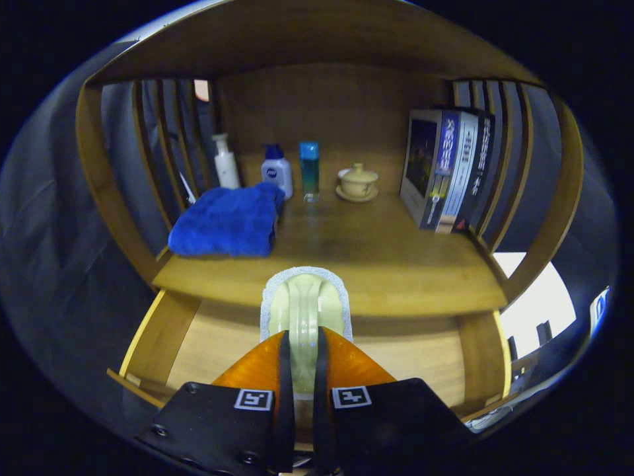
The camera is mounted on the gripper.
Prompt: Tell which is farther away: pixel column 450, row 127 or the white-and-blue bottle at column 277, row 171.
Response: the white-and-blue bottle at column 277, row 171

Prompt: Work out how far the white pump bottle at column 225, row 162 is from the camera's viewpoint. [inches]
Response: roughly 16.4in

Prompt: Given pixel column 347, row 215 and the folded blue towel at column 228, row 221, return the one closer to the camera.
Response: the folded blue towel at column 228, row 221

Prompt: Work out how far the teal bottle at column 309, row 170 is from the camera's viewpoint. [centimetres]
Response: roughly 43.1cm

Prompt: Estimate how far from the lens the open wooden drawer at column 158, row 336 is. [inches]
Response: roughly 9.2in

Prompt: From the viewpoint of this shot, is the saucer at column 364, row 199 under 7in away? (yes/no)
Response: no

